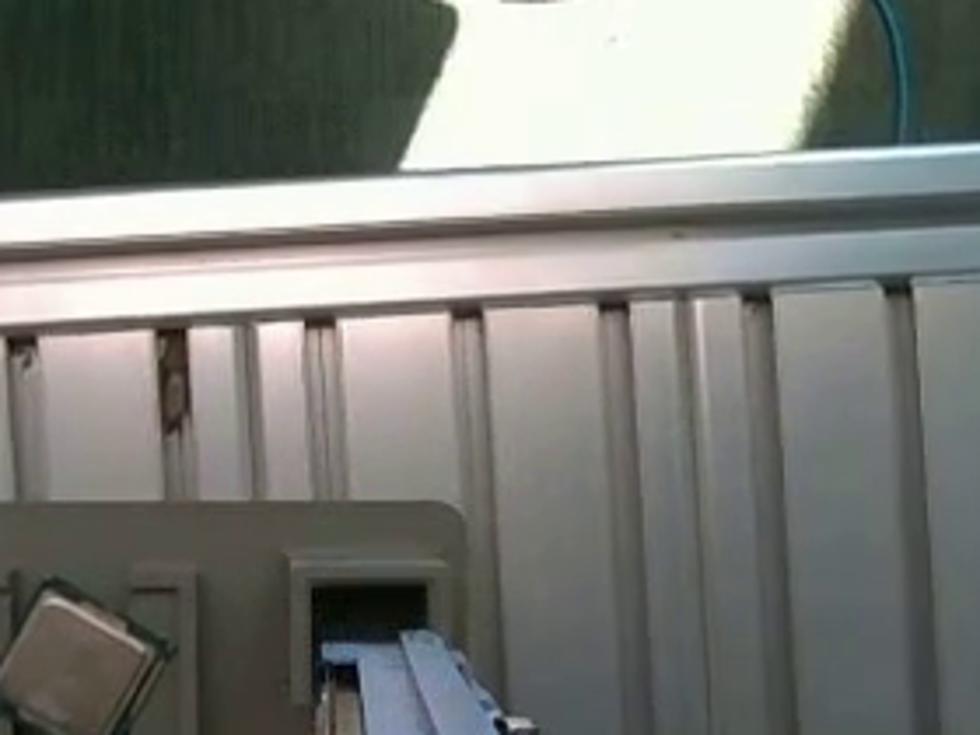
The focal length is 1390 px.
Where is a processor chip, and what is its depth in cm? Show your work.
Position in the image: (75, 670)
Opposite edges: (15, 638), (137, 707)
Span in the image = √((137 - 15)² + (707 - 638)²) = 140 px
Real span ≈ 3.5 cm
Depth = focal length × real span / span in the image = 1390 × 3.5 / 140 = 34.8 cm
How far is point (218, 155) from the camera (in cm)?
122.3
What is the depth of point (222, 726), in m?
0.362
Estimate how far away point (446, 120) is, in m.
1.238
